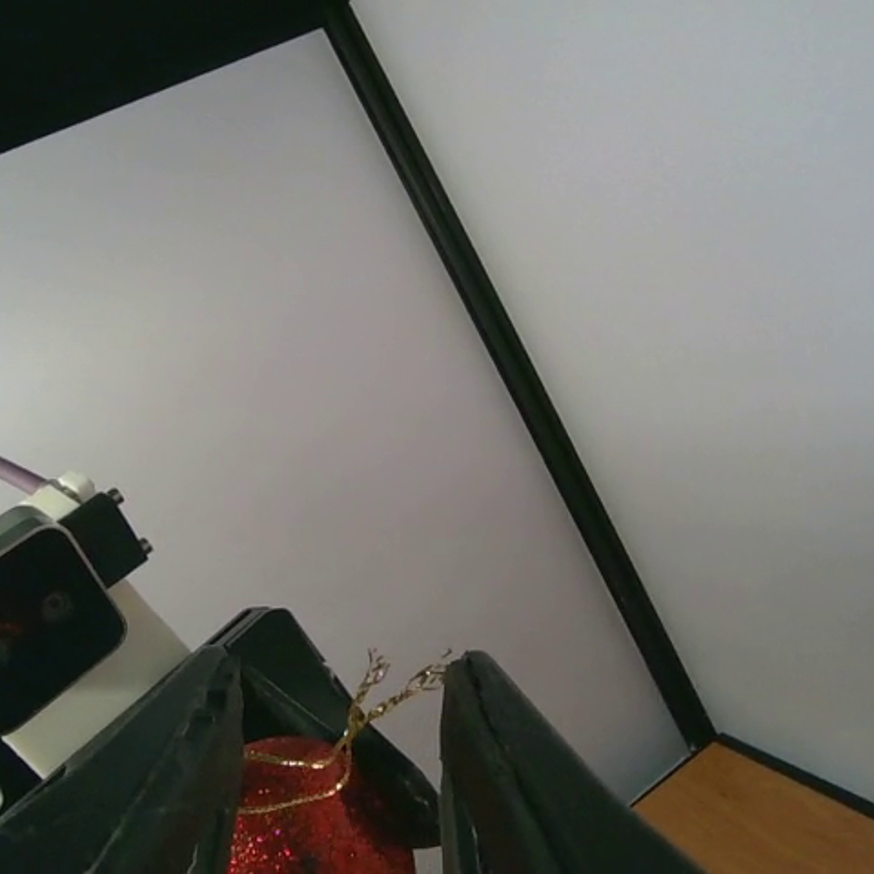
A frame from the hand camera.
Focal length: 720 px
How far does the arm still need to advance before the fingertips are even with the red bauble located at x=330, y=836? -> 0.008 metres.
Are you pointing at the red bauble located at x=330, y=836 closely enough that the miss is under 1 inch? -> No.
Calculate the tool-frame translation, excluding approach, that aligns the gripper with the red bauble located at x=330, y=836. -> 0.003 metres left / 0.047 metres down.
